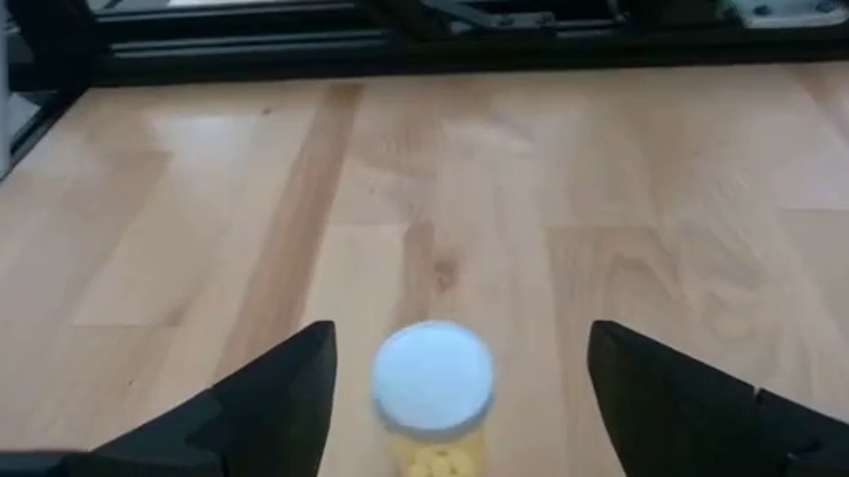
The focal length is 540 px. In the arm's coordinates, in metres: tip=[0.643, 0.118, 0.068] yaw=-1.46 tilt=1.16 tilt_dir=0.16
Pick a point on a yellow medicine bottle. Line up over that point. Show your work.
Yellow medicine bottle: at (434, 373)
Where the gripper would land: (462, 355)
Gap right in the image ~ -0.006 m
Gap up in the image ~ -0.003 m
Image right, in the arm's axes = (cos(yaw), sin(yaw)) = (cos(-1.46), sin(-1.46)) = (0.111, -0.994)
Image up, in the arm's axes = (-sin(yaw), cos(yaw)) = (0.994, 0.111)
Move = gap right * image right + gap up * image up = -0.006 * (0.111, -0.994) + (-0.003) * (0.994, 0.111) = (-0.004, 0.006) m
Goal = tip + move = (0.643, 0.118) + (-0.004, 0.006) = (0.639, 0.124) m
Length of the move = sqrt((-0.004)**2 + 0.006**2) = 0.007 m
Lined up before the move (within 0.02 m)? 0.007 < 0.02, so yes
